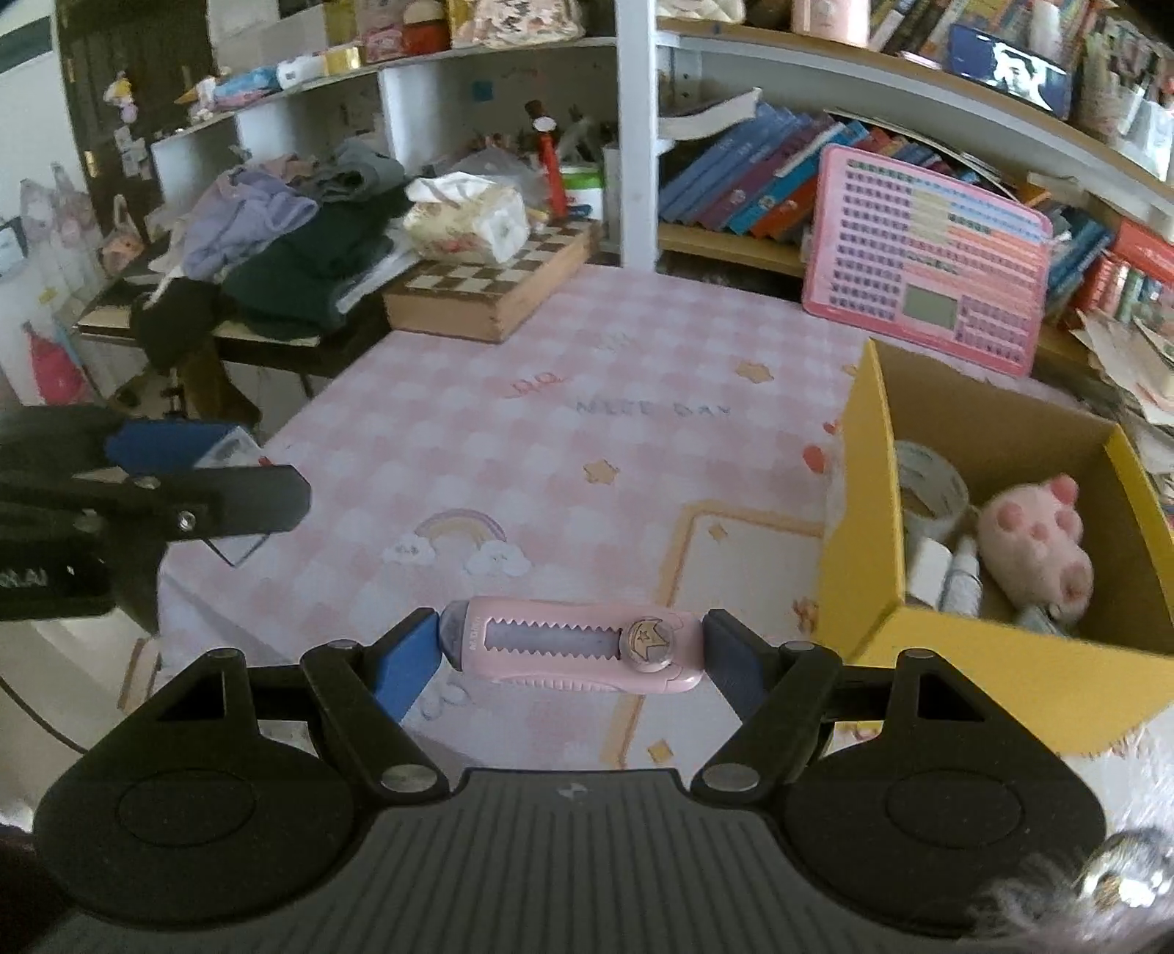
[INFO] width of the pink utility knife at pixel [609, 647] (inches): 0.8
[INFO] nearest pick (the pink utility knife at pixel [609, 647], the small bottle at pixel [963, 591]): pink utility knife
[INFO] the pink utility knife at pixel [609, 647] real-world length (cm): 6.5
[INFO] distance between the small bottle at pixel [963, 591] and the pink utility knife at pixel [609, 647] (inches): 10.9
